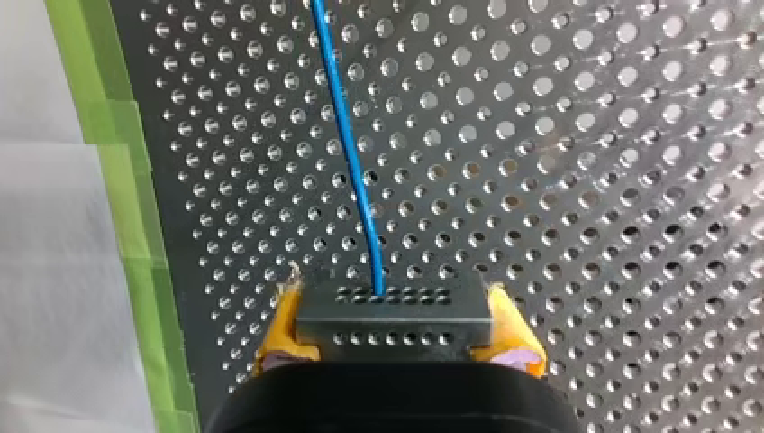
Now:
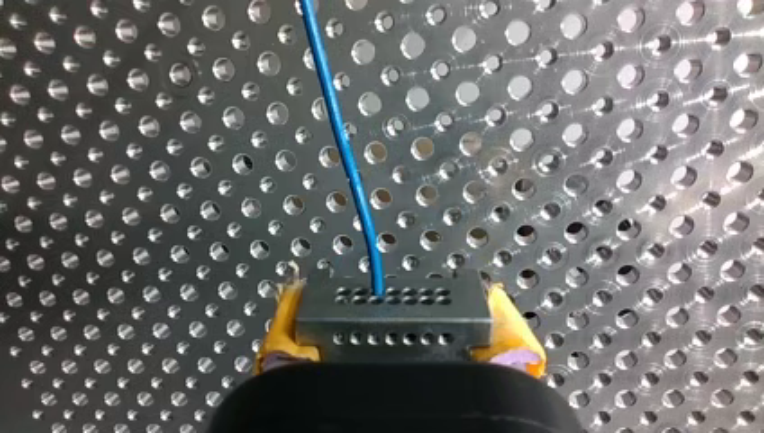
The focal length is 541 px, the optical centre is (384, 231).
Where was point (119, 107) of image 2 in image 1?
[312, 132]
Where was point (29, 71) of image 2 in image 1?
[247, 106]
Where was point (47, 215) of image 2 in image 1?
[251, 212]
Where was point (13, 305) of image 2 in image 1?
[217, 280]
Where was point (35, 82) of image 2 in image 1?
[251, 114]
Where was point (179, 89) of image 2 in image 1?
[358, 119]
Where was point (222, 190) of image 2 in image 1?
[385, 195]
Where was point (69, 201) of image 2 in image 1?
[267, 201]
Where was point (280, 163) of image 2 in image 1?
[431, 175]
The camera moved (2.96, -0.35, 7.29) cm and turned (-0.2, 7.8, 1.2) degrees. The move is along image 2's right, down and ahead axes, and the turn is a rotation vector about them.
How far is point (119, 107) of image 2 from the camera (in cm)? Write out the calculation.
Match in image 1: (312, 132)
Lens distortion: small
Corrected for the turn = (312, 132) rotated by (0.2, -7.8, -1.2) degrees = (233, 130)
Shift in x = 233 − 119 = 114 px
Pixels from centre = 233 − 384 = -151 px
Depth = (focal length × move right − pixels from centre × move ahead) / shift = (541 × 2.96 − (-151) × 7.29) / 114 = (1601.36 − (-1100.79)) / 114 = 2702.15 / 114 = 23.7 cm
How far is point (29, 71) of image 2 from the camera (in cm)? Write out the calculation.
Match in image 1: (247, 106)
Lens distortion: small
Corrected for the turn = (247, 106) rotated by (0.2, -7.8, -1.2) degrees = (162, 102)
Shift in x = 162 − 29 = 133 px
Pixels from centre = 162 − 384 = -222 px
Depth = (focal length × move right − pixels from centre × move ahead) / shift = (541 × 2.96 − (-222) × 7.29) / 133 = (1601.36 − (-1618.38)) / 133 = 3219.74 / 133 = 24.2 cm
